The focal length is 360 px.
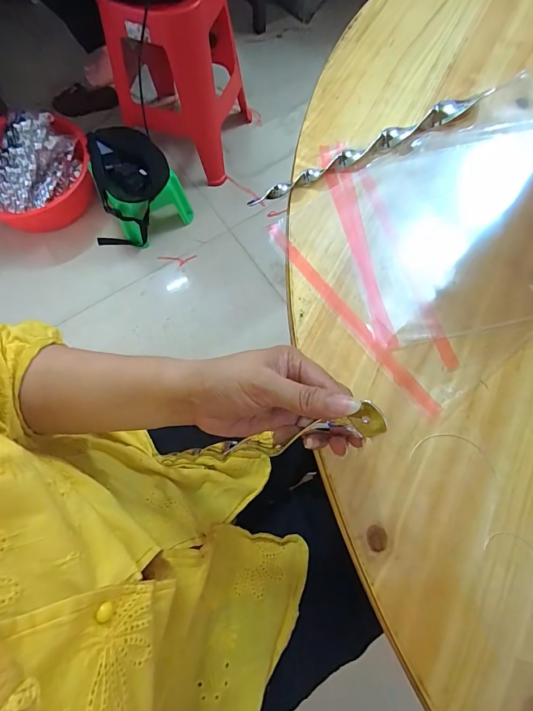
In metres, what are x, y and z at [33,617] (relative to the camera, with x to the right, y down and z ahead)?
(-0.120, 0.134, 0.185)

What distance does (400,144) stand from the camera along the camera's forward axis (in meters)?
0.372

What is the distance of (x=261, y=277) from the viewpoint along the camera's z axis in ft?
3.987

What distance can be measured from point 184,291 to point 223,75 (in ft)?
2.804

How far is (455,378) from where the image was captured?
0.977 feet

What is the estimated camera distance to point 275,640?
0.340 m

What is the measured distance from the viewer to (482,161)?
0.381 m

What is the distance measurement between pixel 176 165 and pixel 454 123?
1.133 m

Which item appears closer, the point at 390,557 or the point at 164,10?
the point at 390,557

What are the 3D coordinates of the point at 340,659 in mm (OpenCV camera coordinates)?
(82, 337, 399)

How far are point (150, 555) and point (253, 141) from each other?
4.781 ft

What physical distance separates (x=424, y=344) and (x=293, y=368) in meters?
0.135

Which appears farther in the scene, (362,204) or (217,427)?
(362,204)

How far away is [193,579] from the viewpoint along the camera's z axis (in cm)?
31.3

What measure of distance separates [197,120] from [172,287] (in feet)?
1.804

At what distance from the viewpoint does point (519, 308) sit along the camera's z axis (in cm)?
32.1

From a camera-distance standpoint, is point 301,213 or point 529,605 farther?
point 301,213

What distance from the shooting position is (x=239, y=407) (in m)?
0.222

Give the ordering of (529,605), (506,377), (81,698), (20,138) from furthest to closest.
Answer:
(20,138) → (506,377) → (529,605) → (81,698)

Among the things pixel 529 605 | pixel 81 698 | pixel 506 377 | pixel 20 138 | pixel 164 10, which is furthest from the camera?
pixel 20 138

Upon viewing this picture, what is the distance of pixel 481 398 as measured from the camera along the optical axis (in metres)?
0.294

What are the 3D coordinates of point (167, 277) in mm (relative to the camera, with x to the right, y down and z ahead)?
(-335, -262, 1214)
